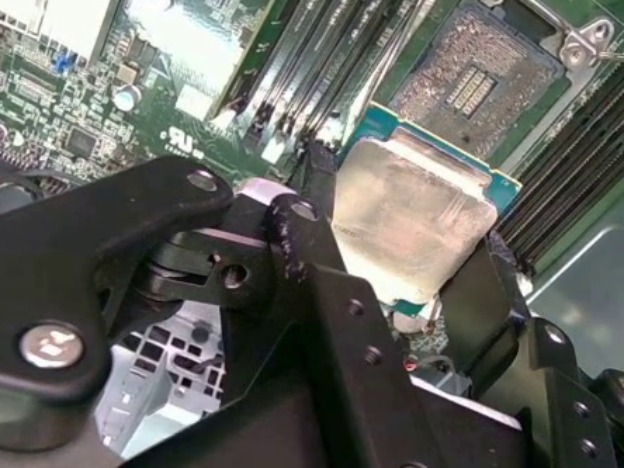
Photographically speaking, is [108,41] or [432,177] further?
[108,41]

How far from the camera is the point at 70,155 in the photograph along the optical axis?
10.42 inches

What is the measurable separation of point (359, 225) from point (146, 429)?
0.152 meters

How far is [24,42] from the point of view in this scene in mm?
238

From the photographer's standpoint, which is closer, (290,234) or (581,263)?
(290,234)

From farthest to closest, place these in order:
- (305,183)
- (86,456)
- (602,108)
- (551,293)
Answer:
(551,293), (602,108), (305,183), (86,456)

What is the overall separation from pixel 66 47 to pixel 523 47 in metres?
0.180

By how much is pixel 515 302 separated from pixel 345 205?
48mm

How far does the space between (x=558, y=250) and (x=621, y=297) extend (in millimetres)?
47

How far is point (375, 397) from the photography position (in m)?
0.070

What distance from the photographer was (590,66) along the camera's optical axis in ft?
0.703

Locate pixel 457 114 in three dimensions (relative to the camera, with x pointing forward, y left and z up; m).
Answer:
(0.231, -0.061, 0.050)

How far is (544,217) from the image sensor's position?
0.832ft

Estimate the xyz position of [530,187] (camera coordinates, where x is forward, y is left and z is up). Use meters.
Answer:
(0.246, -0.099, 0.021)

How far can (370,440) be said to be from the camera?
0.206ft

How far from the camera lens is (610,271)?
23.4 centimetres

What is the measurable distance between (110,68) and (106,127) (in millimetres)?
27

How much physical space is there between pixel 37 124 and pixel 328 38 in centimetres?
13.5

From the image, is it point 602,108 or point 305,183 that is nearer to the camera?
point 305,183

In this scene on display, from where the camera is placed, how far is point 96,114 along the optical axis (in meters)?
0.252

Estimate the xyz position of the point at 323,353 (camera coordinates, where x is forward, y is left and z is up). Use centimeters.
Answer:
(7.6, -0.2, -1.6)

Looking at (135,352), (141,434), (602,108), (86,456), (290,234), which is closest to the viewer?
(86,456)

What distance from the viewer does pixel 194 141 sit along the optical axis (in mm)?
255
